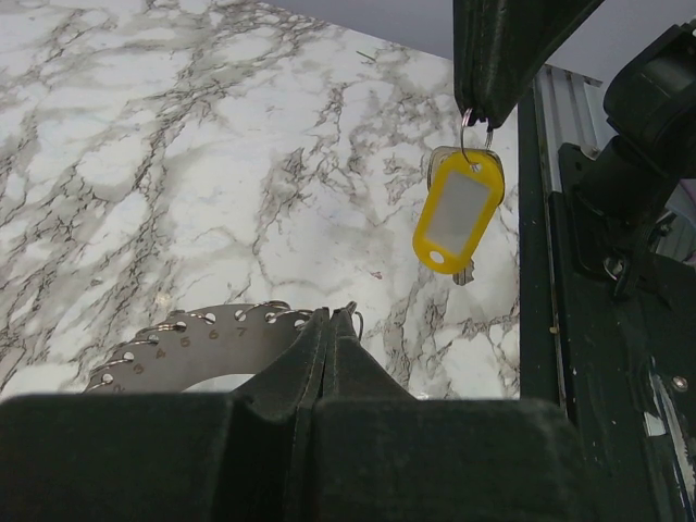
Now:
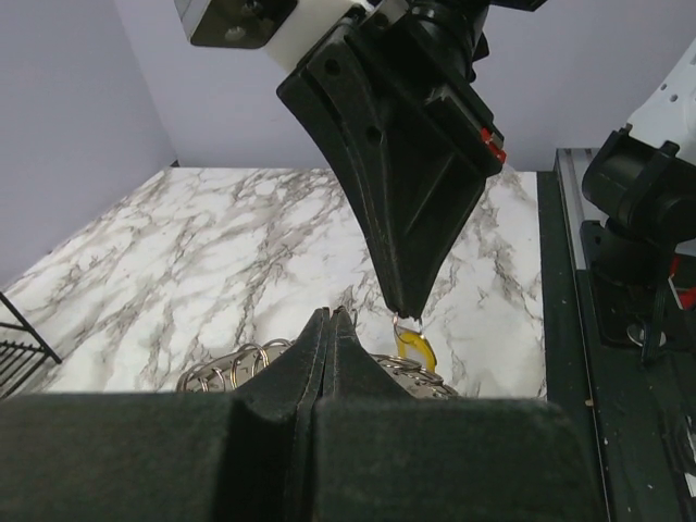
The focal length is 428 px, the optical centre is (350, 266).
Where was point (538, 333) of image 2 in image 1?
[513, 248]
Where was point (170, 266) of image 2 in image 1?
[38, 65]
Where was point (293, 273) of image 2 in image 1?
[224, 117]
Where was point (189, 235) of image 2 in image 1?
[74, 32]
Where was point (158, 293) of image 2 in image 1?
[14, 94]
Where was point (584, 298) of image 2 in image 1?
[559, 222]
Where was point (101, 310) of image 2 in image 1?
out of view
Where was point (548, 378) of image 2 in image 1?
[520, 298]
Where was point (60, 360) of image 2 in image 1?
out of view
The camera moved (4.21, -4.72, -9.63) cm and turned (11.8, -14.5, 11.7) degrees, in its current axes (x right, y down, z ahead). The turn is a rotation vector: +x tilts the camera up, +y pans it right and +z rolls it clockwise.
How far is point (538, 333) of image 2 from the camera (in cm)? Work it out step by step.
In image 1: (513, 248)
Lens distortion: small
Without the rotation = (513, 248) rotated by (-11.8, 14.5, -11.7) degrees = (655, 290)
Parallax in x = 655 − 538 = 117 px
Pixels from centre = 655 − 350 = 305 px
Depth = (focal length × move right − pixels from centre × move ahead) / parallax = (428 × 4.21 − 305 × (-9.63)) / 117 = (1801.88 − (-2937.15)) / 117 = 4739.03 / 117 = 40.5 cm
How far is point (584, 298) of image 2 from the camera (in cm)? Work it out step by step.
In image 1: (559, 222)
Lens distortion: small
Without the rotation = (559, 222) rotated by (-11.8, 14.5, -11.7) degrees = (705, 250)
Parallax in x = 705 − 584 = 121 px
Pixels from centre = 705 − 350 = 355 px
Depth = (focal length × move right − pixels from centre × move ahead) / parallax = (428 × 4.21 − 355 × (-9.63)) / 121 = (1801.88 − (-3418.65)) / 121 = 5220.53 / 121 = 43.1 cm
